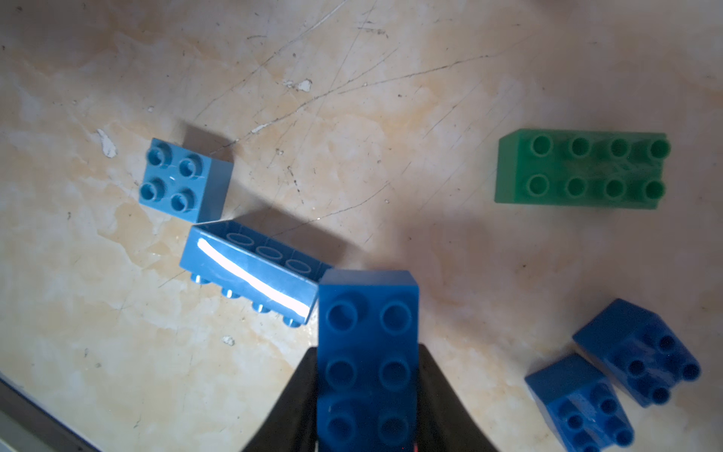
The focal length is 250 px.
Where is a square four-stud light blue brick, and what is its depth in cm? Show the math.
Position in the image: (183, 179)
Endpoints: (173, 216), (194, 152)
Size in the image = sqrt((194 - 173)^2 + (216 - 152)^2) = 67 px
Actual size ≈ 3.1 cm
Depth = focal length * actual size / size in the image = 250 * 3.1 / 67 = 11.6 cm
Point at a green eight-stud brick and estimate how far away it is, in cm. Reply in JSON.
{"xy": [582, 167], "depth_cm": 11.6}
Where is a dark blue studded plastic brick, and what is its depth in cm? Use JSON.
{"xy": [368, 333], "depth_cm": 7.7}
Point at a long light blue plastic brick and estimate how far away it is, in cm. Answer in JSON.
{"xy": [250, 274], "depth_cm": 11.4}
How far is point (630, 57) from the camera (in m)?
0.128
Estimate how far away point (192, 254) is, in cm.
11.5
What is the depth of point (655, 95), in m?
0.129
